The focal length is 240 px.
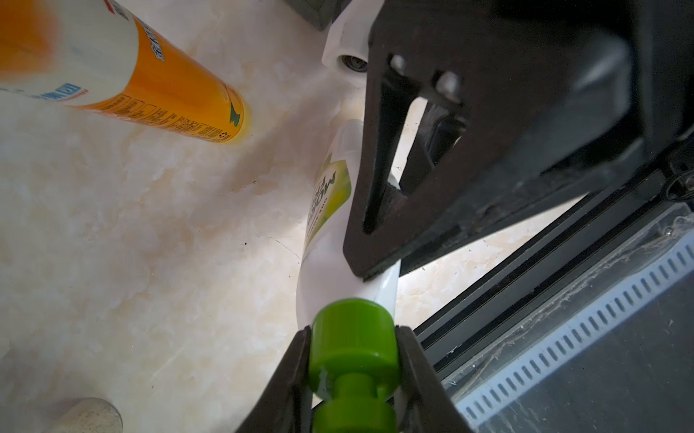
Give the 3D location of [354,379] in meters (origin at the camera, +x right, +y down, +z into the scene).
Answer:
(0.001, 0.047, 0.071)

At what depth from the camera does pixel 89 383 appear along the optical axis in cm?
28.5

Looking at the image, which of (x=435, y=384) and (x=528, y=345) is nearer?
(x=435, y=384)

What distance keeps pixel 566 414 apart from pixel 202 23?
0.564 meters

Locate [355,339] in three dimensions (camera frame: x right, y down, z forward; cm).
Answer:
(0.2, 3.7, 7.3)

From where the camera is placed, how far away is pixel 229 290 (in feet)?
0.889

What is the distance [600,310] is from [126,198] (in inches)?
20.84

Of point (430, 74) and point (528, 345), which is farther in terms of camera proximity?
point (528, 345)

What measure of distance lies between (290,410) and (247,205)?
225mm

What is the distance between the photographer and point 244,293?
271mm

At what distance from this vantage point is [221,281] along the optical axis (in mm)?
270

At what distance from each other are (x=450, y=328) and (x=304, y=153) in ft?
0.799

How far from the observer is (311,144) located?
9.95 inches

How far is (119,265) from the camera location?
26.8cm

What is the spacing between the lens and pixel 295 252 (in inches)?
10.46

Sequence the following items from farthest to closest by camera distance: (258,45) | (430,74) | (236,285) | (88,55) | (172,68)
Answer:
(236,285) > (258,45) > (172,68) > (88,55) > (430,74)

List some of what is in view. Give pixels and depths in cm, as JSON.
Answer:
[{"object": "green cap", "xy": [353, 349], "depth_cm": 7.0}]

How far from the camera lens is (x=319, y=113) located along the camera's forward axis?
249 millimetres
